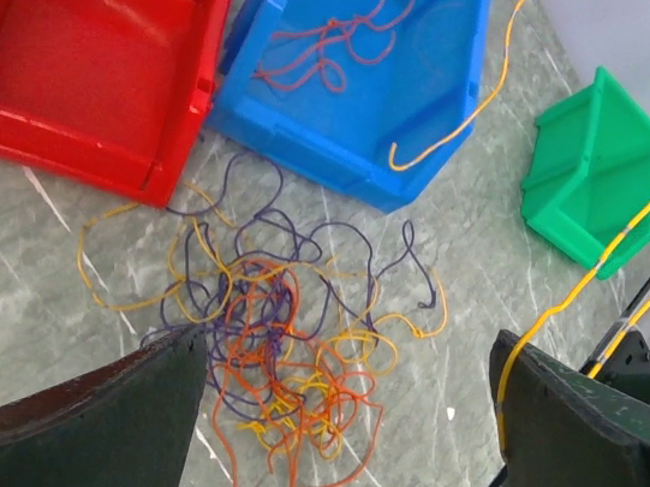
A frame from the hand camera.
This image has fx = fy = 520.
Input: left or right: which way does the blue bin at <417, 93> go to reach the glossy red plastic bin at <67, 67>?
Output: left
Input: Say the robot moves its gripper 0.5 m forward in the direction it's pointing. Would the fingertips end up past where they'd be level with the glossy red plastic bin at <67, 67>? Write 1 for yes and 0 for no.
Output: 1
Input: moving the gripper 0.7 m forward: do the fingertips end up past the blue bin at <417, 93>? Write 1 for yes and 0 for no.
Output: 1
